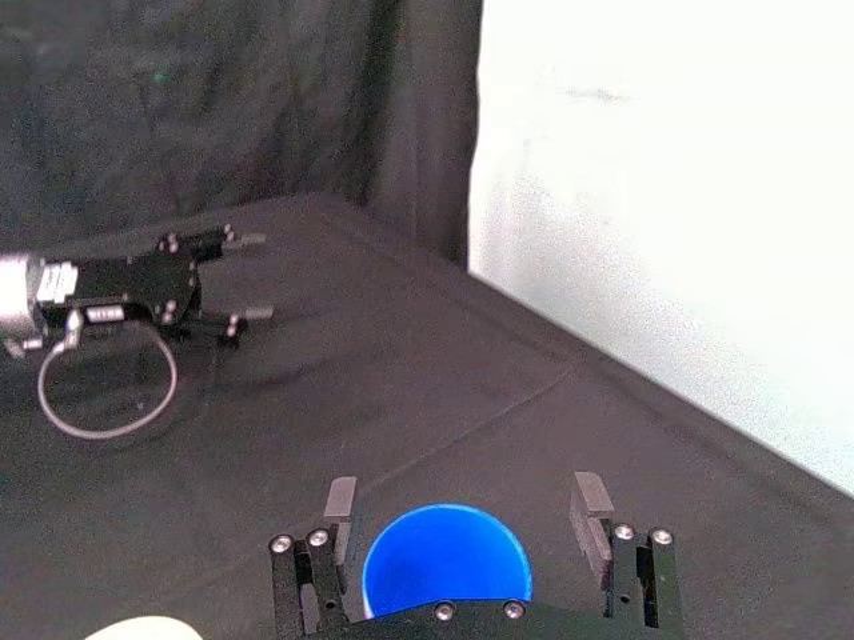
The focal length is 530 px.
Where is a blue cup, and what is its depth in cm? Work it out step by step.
Location: (443, 552)
Edges: (365, 565), (522, 547)
Size in pixels = sqrt((522 - 365)^2 + (565 - 547)^2) = 158 px
True size: about 6.5 cm
Distance from the camera = focal length * true size / size in pixels = 530 * 6.5 / 158 = 21.8 cm
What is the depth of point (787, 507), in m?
0.33
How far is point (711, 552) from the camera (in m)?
0.31
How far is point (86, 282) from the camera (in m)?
0.35
